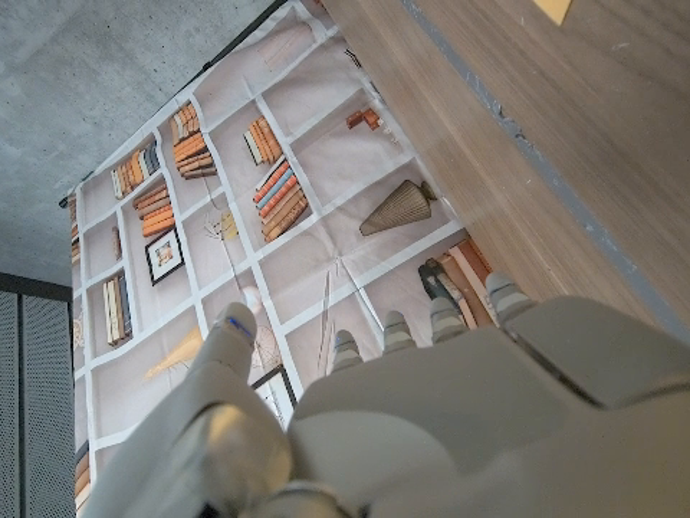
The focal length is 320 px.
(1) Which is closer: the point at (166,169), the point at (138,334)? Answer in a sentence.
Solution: Pretty sure it's the point at (138,334).
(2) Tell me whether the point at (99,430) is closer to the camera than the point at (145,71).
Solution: yes
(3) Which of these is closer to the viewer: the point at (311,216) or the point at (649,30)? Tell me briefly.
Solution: The point at (649,30).
